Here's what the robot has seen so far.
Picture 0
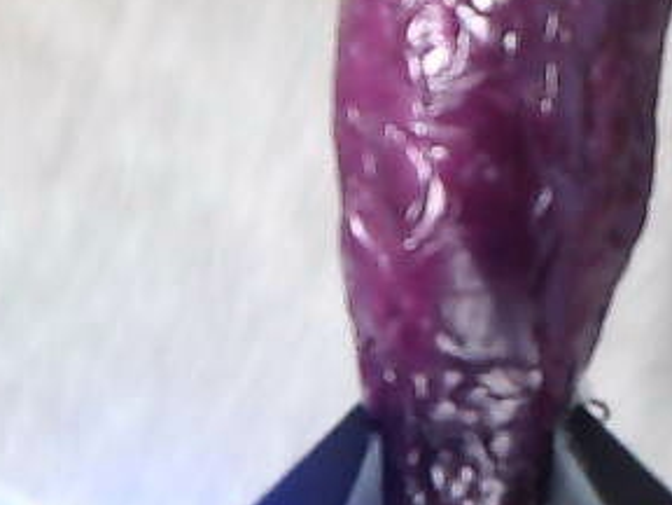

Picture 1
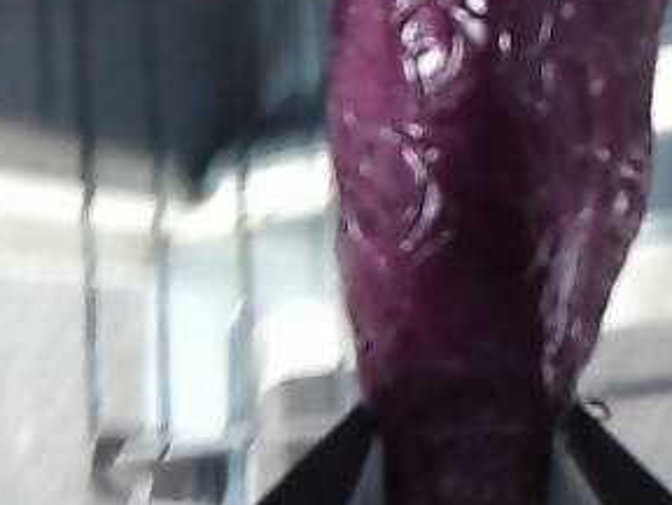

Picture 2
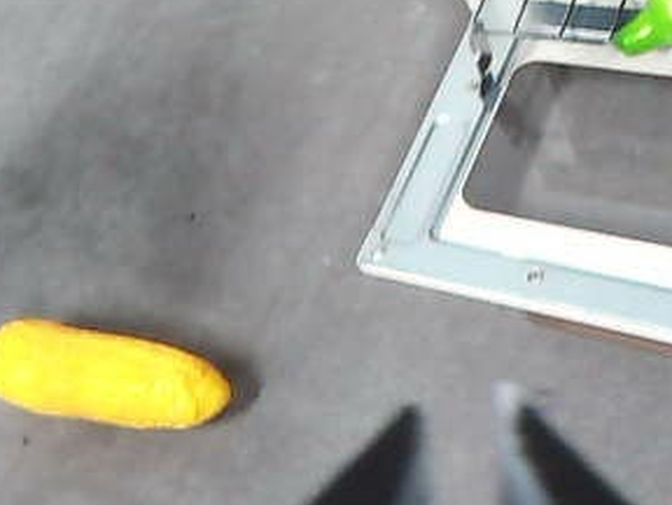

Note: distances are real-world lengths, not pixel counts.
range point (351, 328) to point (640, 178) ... 16 cm
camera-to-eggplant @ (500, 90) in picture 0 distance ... 10 cm
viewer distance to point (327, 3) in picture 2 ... 62 cm
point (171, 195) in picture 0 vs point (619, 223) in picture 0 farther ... point (171, 195) in picture 0
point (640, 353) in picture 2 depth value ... 45 cm
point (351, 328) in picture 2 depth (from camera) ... 51 cm
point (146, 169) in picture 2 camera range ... 61 cm
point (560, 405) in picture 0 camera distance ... 12 cm
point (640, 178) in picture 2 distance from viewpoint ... 49 cm
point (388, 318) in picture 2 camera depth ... 51 cm
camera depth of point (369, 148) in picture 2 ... 56 cm
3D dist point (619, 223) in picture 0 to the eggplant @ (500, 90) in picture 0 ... 2 cm
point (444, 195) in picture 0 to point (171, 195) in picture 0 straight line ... 16 cm
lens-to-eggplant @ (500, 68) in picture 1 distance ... 10 cm
